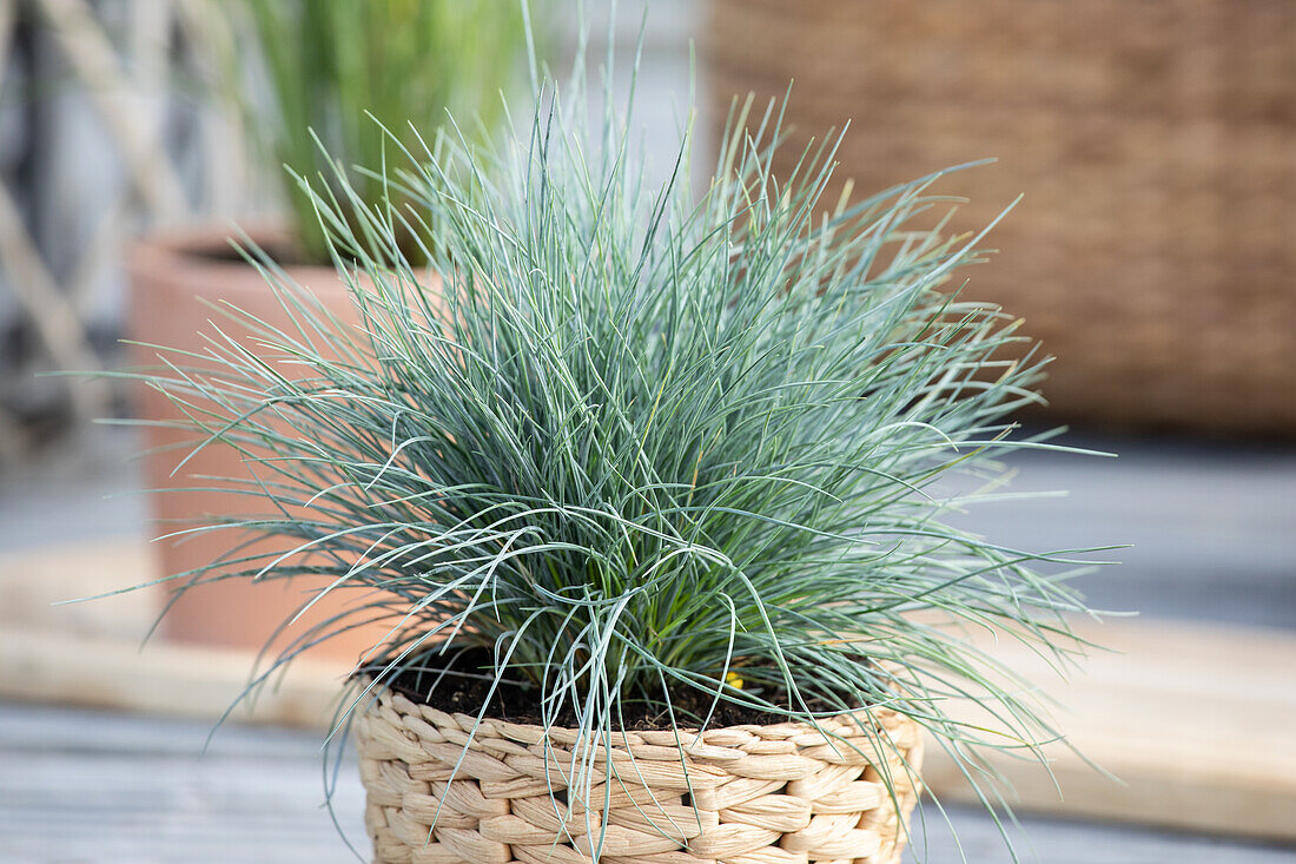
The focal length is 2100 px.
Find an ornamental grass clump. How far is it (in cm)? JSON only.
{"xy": [645, 446], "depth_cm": 66.9}
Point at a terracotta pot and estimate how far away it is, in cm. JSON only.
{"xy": [172, 498], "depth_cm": 109.9}
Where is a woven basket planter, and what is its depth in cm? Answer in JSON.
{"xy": [647, 795], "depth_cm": 63.7}
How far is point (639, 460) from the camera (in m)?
0.666
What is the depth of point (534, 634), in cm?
68.7
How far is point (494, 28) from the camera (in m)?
1.150
